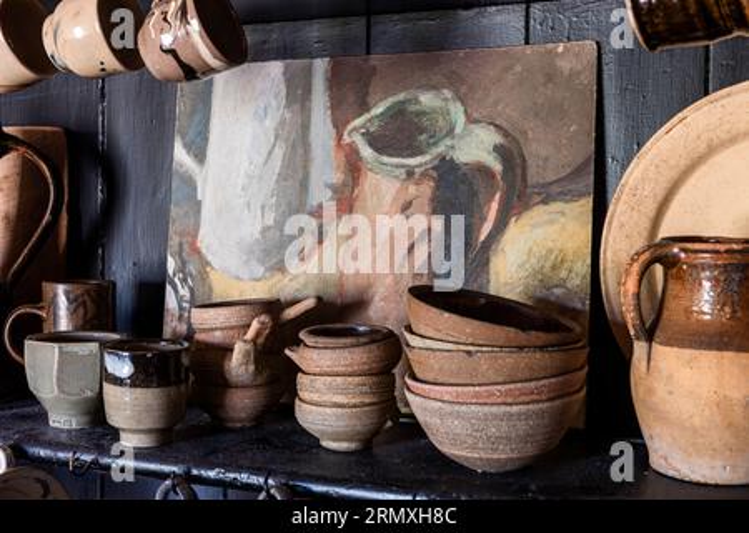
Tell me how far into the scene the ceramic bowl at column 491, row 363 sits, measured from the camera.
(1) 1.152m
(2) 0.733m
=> 1
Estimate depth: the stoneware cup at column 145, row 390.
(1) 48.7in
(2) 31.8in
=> 1
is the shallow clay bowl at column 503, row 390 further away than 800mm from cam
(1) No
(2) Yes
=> 2
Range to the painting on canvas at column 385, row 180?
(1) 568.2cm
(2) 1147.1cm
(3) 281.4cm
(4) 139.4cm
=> 4
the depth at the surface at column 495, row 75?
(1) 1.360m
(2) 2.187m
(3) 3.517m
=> 1
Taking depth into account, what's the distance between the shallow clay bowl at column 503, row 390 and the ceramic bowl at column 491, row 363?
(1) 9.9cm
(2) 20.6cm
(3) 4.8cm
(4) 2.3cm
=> 4
